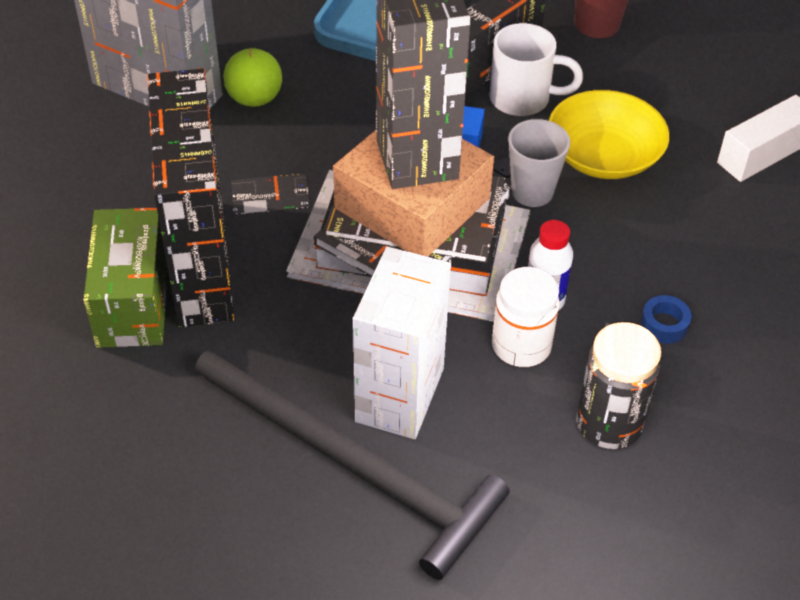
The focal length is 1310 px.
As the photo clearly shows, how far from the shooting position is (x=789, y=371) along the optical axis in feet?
4.397

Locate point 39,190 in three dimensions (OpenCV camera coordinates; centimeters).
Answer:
(-41.0, -12.5, 148.9)

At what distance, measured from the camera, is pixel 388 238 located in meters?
1.354

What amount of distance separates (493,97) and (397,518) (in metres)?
0.589

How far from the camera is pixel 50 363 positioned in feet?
4.374

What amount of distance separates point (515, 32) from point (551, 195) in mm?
223

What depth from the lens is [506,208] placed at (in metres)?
1.467

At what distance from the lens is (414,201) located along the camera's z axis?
1306 millimetres

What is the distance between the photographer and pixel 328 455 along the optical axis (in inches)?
49.52

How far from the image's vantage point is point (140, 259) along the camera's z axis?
1.322 metres

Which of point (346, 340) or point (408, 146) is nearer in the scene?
point (408, 146)

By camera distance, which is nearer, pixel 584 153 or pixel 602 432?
pixel 602 432

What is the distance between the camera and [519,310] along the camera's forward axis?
4.165 feet

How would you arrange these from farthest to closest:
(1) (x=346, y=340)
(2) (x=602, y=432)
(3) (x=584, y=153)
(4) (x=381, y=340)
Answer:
(3) (x=584, y=153), (1) (x=346, y=340), (2) (x=602, y=432), (4) (x=381, y=340)

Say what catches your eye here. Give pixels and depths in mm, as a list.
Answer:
- block (762, 140): 1486 mm
- bowl (611, 133): 1557 mm

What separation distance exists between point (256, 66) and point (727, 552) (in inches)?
30.21

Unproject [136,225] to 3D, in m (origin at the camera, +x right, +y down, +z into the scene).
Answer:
(-0.272, -0.077, 1.351)

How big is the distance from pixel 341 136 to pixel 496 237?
266 millimetres
